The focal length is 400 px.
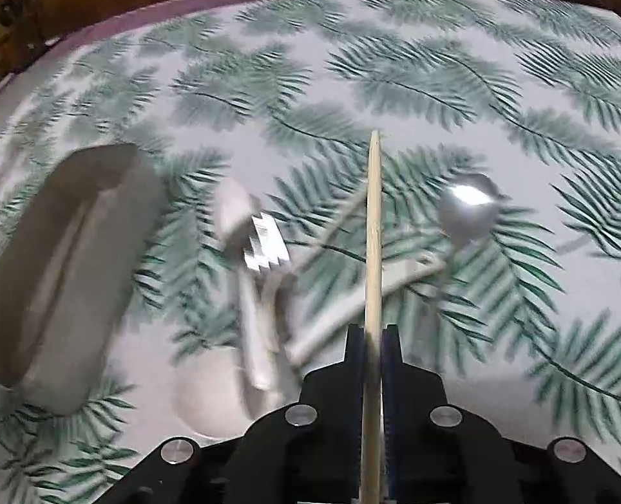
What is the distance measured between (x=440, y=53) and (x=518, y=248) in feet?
0.87

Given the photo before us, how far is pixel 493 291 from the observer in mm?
214

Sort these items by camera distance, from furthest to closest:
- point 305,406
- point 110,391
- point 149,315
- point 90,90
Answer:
point 90,90 → point 149,315 → point 110,391 → point 305,406

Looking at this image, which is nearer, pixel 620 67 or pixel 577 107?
pixel 577 107

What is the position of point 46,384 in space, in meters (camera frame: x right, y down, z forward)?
(-0.168, 0.082, 0.198)

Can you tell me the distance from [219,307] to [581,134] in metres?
0.32

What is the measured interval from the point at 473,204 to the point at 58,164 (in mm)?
357

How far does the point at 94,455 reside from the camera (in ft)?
0.68

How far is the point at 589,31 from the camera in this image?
1.239ft

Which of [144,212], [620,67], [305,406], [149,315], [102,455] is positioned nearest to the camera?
[305,406]

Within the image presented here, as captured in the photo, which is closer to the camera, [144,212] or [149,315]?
[149,315]

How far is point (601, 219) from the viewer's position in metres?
0.22

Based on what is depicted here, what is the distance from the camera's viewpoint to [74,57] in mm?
715

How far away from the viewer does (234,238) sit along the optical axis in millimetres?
275

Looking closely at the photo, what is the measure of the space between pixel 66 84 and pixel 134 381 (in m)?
0.66

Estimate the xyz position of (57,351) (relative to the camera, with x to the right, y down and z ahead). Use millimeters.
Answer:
(-161, 61, 207)

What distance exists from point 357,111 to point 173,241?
19.3cm

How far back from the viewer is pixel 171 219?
308 millimetres

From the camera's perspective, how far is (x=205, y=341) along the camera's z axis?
239 mm

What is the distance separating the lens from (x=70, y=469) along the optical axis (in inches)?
7.94

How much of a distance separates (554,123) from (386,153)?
15.5 centimetres

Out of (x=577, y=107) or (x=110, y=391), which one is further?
(x=577, y=107)

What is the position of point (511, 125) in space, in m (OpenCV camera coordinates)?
(0.167, -0.107, 0.292)
